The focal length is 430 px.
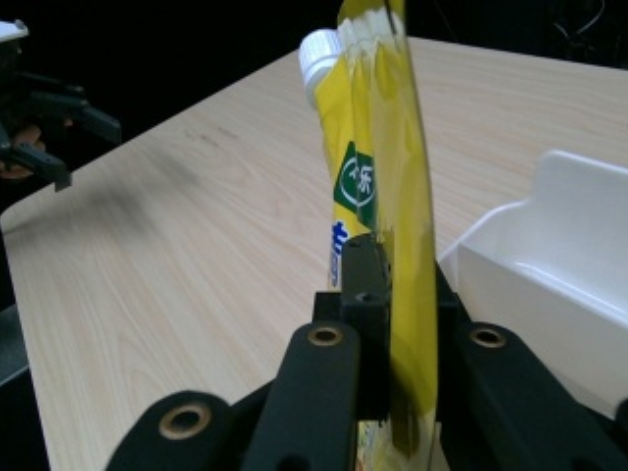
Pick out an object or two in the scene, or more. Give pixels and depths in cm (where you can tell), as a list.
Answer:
- tray (613, 265): 22.8 cm
- pouch (375, 187)

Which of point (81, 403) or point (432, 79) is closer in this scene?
point (81, 403)

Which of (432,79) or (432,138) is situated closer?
(432,138)

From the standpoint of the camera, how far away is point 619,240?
0.218 meters

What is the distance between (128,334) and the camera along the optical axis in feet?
1.151

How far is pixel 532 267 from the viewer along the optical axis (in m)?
0.273

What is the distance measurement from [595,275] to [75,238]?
49.0 cm

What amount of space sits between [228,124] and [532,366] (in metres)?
0.571

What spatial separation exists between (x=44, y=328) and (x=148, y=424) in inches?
15.69

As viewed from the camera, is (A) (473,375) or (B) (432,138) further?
(B) (432,138)

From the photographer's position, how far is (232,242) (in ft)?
1.305

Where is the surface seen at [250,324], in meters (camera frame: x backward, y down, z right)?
(-0.321, 0.066, -0.047)

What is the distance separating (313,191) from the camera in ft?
1.372

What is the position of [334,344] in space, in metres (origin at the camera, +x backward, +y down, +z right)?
(-0.068, 0.017, 0.003)

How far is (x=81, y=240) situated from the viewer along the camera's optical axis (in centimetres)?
47.6

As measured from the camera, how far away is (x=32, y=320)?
15.70 inches

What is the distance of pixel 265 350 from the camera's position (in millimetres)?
299

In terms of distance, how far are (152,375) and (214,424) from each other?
0.951 ft
